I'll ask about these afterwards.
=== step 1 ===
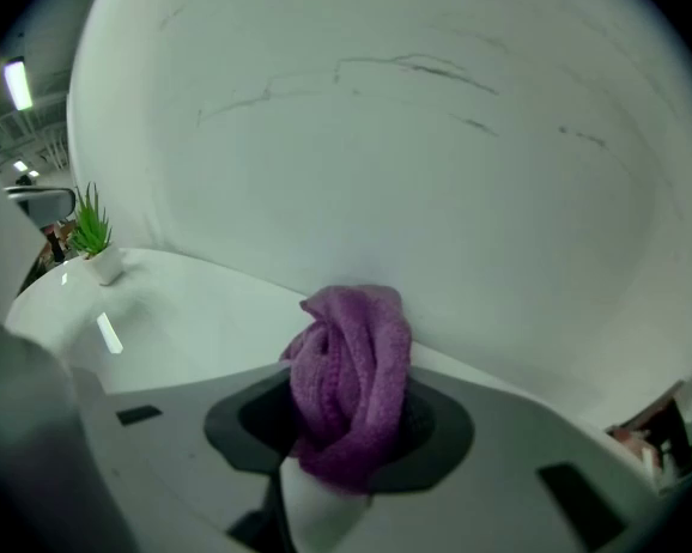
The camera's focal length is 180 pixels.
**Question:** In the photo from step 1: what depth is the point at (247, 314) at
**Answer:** 14.8 cm

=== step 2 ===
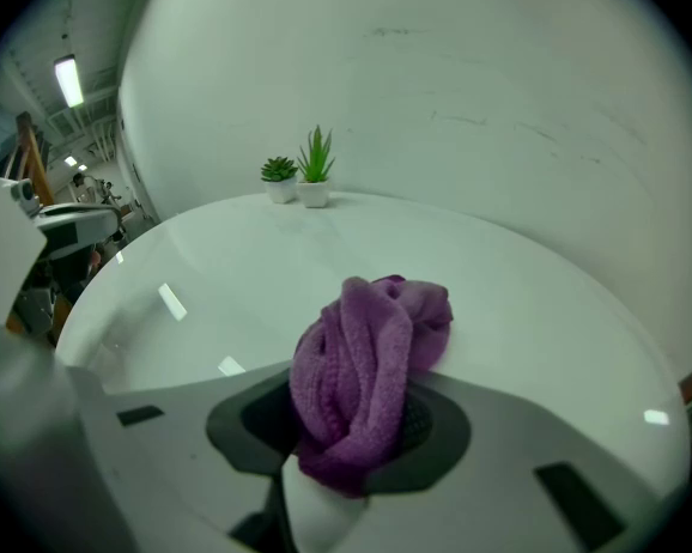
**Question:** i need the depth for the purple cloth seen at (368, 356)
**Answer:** 7.8 cm

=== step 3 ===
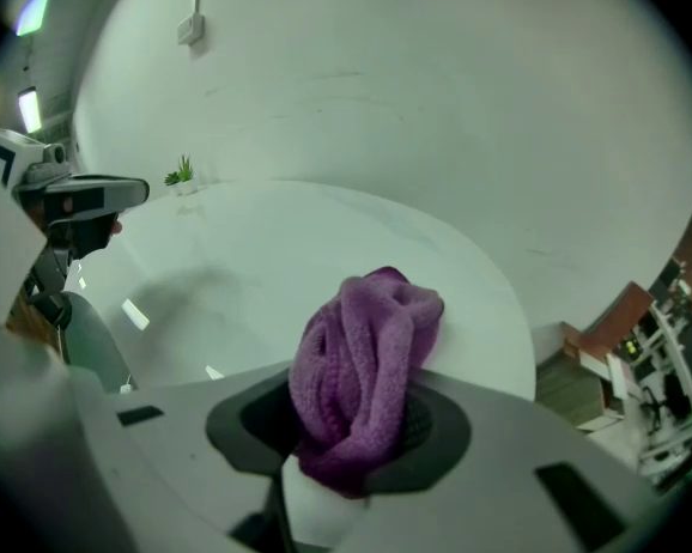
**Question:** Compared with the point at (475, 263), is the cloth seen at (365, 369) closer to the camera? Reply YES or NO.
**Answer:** YES

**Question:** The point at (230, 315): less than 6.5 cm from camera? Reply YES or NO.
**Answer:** NO

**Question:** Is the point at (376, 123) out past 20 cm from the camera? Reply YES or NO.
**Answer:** YES

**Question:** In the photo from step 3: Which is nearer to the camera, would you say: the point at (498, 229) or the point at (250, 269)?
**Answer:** The point at (250, 269)

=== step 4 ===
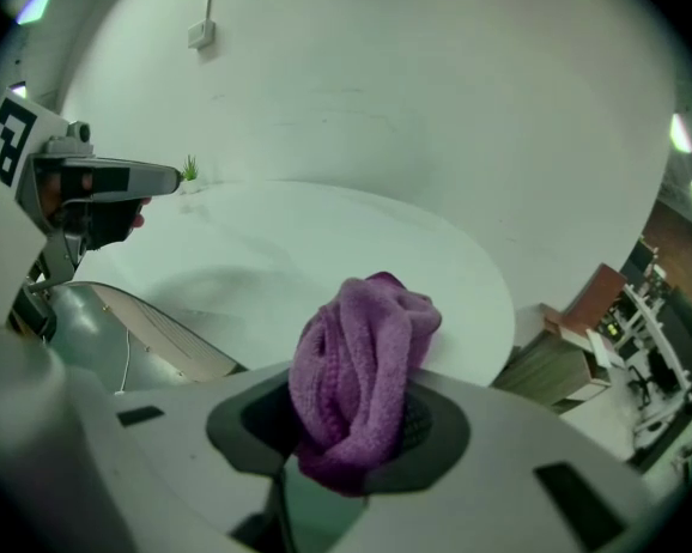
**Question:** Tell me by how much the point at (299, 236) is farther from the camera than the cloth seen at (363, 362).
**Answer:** 18.5 cm

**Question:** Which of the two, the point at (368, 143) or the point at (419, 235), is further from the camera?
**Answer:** The point at (368, 143)

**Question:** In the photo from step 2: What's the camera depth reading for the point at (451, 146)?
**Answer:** 23.9 cm

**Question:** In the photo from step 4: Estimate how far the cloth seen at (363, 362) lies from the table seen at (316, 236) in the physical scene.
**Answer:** 21.7 cm

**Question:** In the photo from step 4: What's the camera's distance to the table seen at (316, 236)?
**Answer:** 26.3 cm

